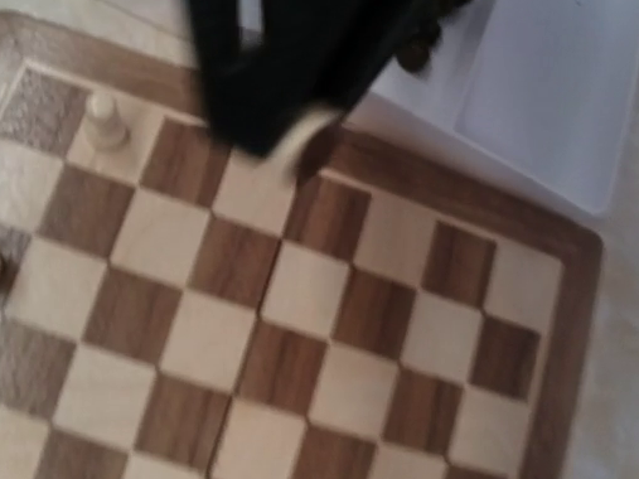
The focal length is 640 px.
Input: From the camera, how far is point (47,172)? [cm] Reply in plain English.
Output: Around 23.0 cm.
Input: Who is nearer to the camera, point (177,37) or point (138,251)? Reply in plain English.
Output: Going with point (138,251).
Input: distance from camera to point (366,173)? [cm] Reply in plain English.
Output: 26.1 cm, roughly.
